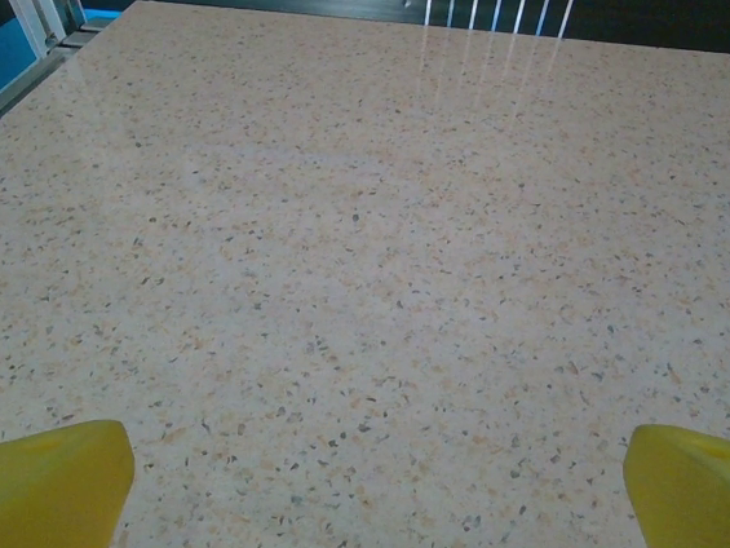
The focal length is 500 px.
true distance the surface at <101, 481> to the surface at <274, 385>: 104 mm
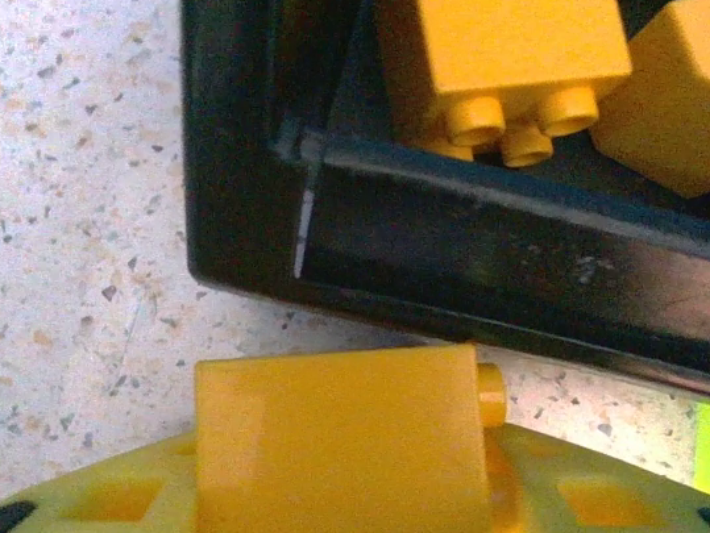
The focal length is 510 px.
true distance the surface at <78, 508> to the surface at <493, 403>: 58 mm
